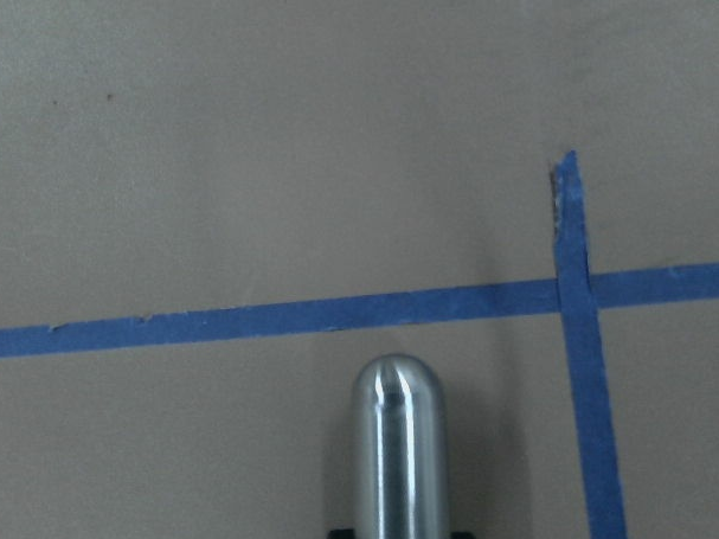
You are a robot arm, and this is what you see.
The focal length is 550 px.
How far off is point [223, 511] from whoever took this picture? 16.8 cm
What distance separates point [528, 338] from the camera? 15.8 cm
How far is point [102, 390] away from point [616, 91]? 18.4 cm
